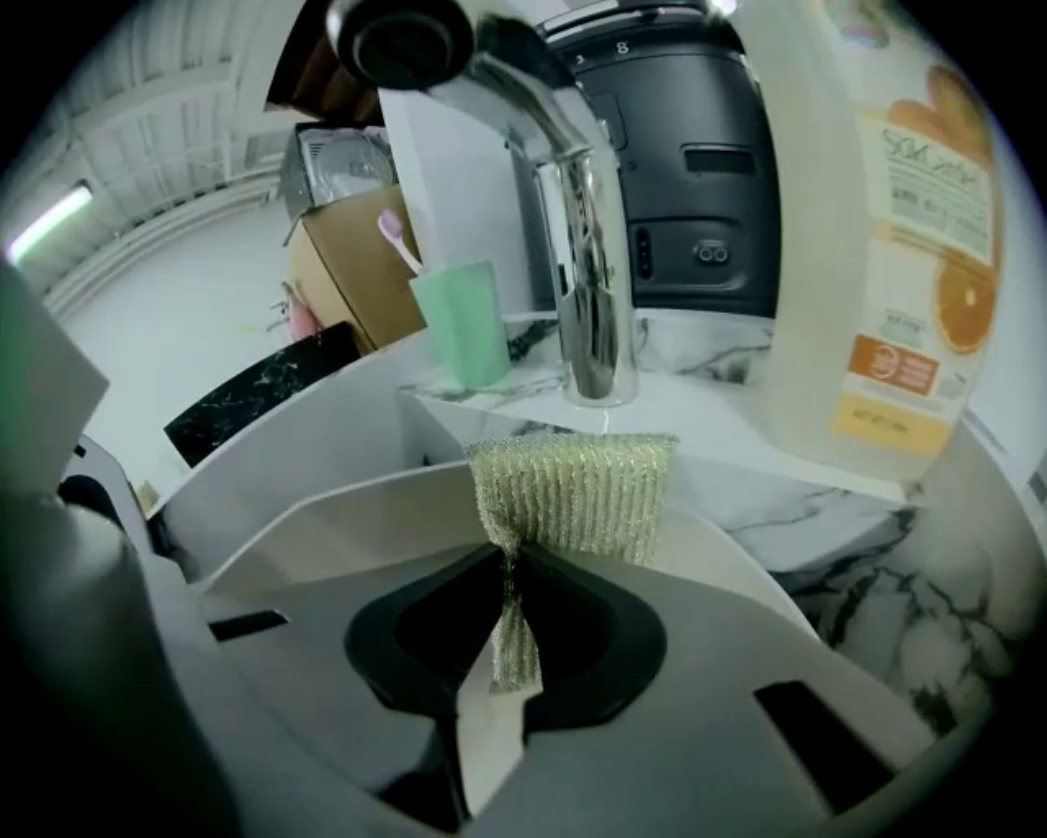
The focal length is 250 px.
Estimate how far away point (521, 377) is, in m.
0.204
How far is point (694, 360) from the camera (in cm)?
14.5
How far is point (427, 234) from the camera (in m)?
0.501
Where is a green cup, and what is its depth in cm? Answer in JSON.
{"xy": [460, 306], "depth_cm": 17.0}
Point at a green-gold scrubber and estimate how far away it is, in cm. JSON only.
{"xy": [573, 493], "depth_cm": 10.6}
